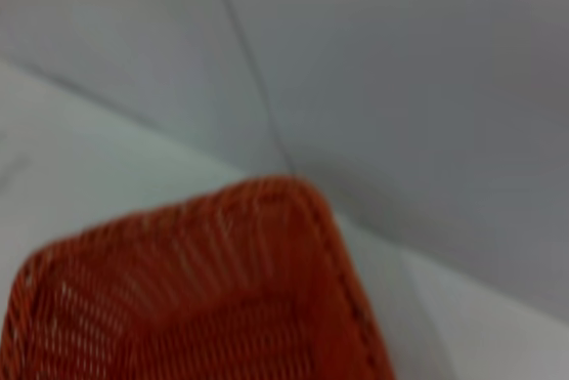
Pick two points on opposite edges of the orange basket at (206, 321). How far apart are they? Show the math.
Real span ~ 21.5 cm
Edges: (7, 312), (370, 312)
Span in pixels = 370 - 7 = 363 px
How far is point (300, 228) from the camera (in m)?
0.392
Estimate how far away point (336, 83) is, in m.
0.351
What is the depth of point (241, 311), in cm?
44.5
